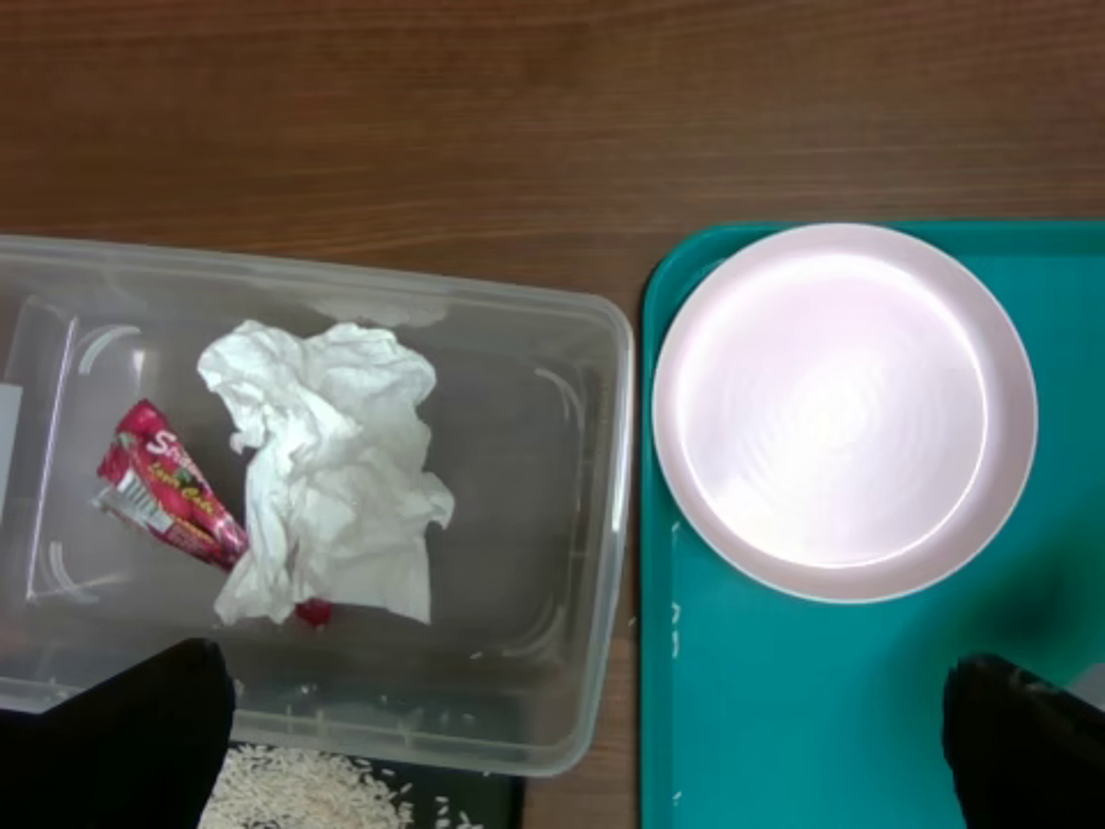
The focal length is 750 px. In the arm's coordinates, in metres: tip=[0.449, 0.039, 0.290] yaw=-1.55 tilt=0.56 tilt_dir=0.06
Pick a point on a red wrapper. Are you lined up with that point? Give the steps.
Red wrapper: pixel (157, 493)
Going straight down, the gripper lands at: (600, 555)
Error right in the image ≈ -0.211 m
Error up in the image ≈ 0.021 m
Image right, in the arm's axes = (cos(yaw), sin(yaw)) = (cos(-1.55), sin(-1.55)) = (0.021, -1.000)
Image up, in the arm's axes = (-sin(yaw), cos(yaw)) = (1.000, 0.021)
Move = error right × image right + error up × image up = -0.211 × (0.021, -1.000) + 0.021 × (1.000, 0.021) = (0.017, 0.211) m
Target = tip + move = (0.449, 0.039) + (0.017, 0.211) = (0.466, 0.250) m
Distance to move = √(0.017² + 0.211²) = 0.212 m
Lined up (within 0.02 m)? 0.212 ≥ 0.02, so no
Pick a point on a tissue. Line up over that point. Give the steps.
Tissue: pixel (321, 392)
Going straight down, the gripper lands at: (600, 555)
Error right in the image ≈ -0.132 m
Error up in the image ≈ 0.070 m
Image right, in the arm's axes = (cos(yaw), sin(yaw)) = (cos(-1.55), sin(-1.55)) = (0.021, -1.000)
Image up, in the arm's axes = (-sin(yaw), cos(yaw)) = (1.000, 0.021)
Move = error right × image right + error up × image up = -0.132 × (0.021, -1.000) + 0.070 × (1.000, 0.021) = (0.067, 0.133) m
Target = tip + move = (0.449, 0.039) + (0.067, 0.133) = (0.516, 0.172) m
Distance to move = √(0.067² + 0.133²) = 0.149 m
Lined up already (within 0.02 m)? 0.149 ≥ 0.02, so no
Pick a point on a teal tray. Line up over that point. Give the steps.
Teal tray: pixel (790, 682)
Going straight down, the gripper lands at: (600, 555)
Error right in the image ≈ 0.095 m
Error up in the image ≈ -0.070 m
Image right, in the arm's axes = (cos(yaw), sin(yaw)) = (cos(-1.55), sin(-1.55)) = (0.021, -1.000)
Image up, in the arm's axes = (-sin(yaw), cos(yaw)) = (1.000, 0.021)
Move = error right × image right + error up × image up = 0.095 × (0.021, -1.000) + (-0.070) × (1.000, 0.021) = (-0.068, -0.096) m
Target = tip + move = (0.449, 0.039) + (-0.068, -0.096) = (0.381, -0.057) m
Distance to move = √((-0.068)² + (-0.096)²) = 0.118 m
Lined up already (within 0.02 m)? 0.118 ≥ 0.02, so no
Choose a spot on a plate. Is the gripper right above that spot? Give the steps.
Plate: pixel (848, 411)
Going straight down, the gripper lands at: (600, 555)
Error right in the image ≈ 0.125 m
Error up in the image ≈ 0.066 m
Image right, in the arm's axes = (cos(yaw), sin(yaw)) = (cos(-1.55), sin(-1.55)) = (0.021, -1.000)
Image up, in the arm's axes = (-sin(yaw), cos(yaw)) = (1.000, 0.021)
Move = error right × image right + error up × image up = 0.125 × (0.021, -1.000) + 0.066 × (1.000, 0.021) = (0.069, -0.124) m
Target = tip + move = (0.449, 0.039) + (0.069, -0.124) = (0.518, -0.085) m
Distance to move = √(0.069² + (-0.124)²) = 0.142 m
Lined up (within 0.02 m)? 0.142 ≥ 0.02, so no
